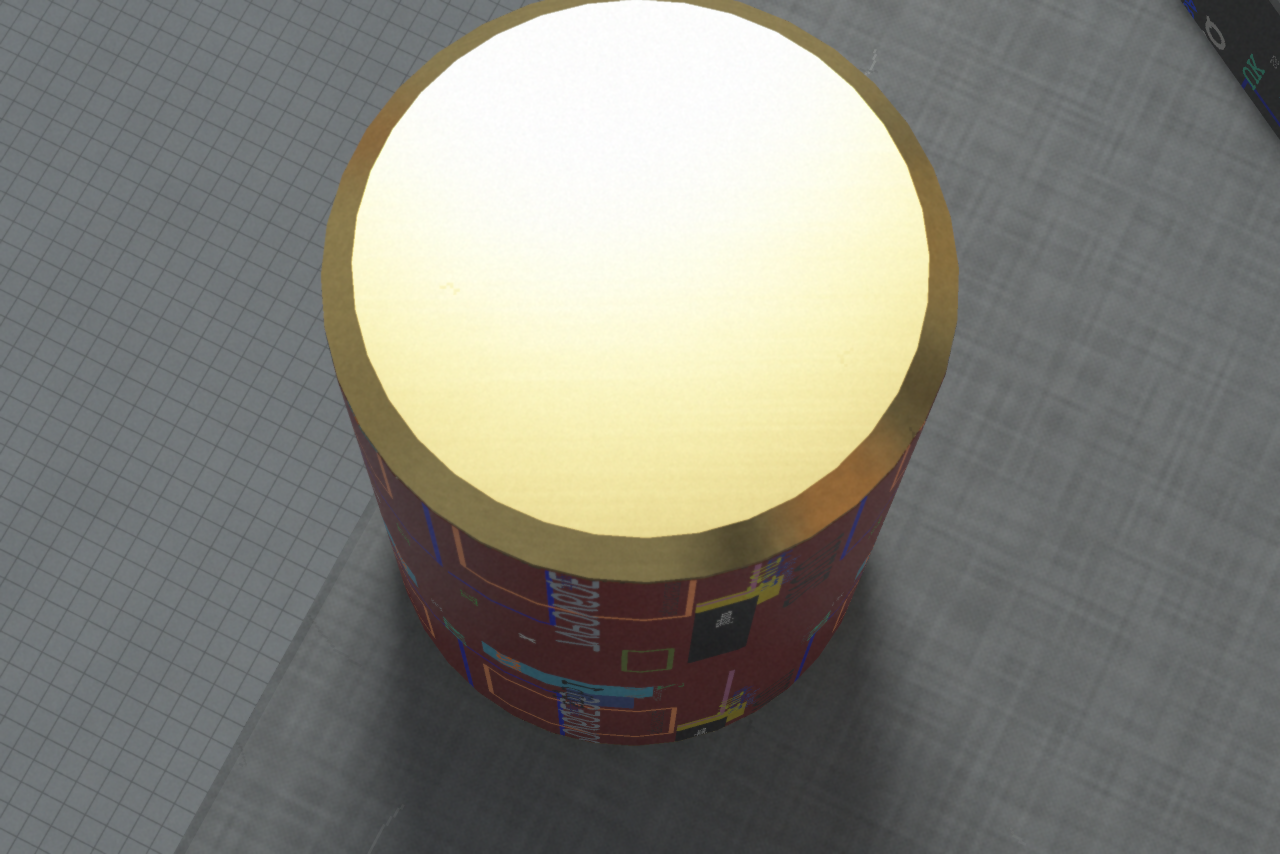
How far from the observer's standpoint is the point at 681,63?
279mm

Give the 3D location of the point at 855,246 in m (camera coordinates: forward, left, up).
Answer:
(0.272, -0.025, 0.021)

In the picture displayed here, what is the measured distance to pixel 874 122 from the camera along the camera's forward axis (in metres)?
0.277

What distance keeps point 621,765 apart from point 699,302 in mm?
115

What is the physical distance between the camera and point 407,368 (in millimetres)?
267

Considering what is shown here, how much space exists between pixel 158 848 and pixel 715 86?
34.05 inches

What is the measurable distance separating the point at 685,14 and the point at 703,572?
0.067 meters

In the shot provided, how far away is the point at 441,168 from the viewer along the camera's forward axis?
274 mm

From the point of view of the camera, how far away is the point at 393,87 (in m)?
1.198

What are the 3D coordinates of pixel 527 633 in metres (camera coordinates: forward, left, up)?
(0.300, 0.014, -0.026)

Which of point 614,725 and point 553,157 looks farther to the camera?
point 614,725

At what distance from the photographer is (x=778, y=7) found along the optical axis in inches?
15.91

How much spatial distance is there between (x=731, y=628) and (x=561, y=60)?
0.238ft

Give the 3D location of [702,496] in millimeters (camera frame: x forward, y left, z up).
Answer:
(263, -7, -8)

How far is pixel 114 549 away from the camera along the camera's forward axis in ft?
3.681

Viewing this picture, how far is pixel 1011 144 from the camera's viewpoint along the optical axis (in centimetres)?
39.7

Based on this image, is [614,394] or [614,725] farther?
[614,725]

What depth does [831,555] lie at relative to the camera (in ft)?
0.933

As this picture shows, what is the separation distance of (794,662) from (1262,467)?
9.0 centimetres

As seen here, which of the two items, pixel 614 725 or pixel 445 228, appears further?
pixel 614 725
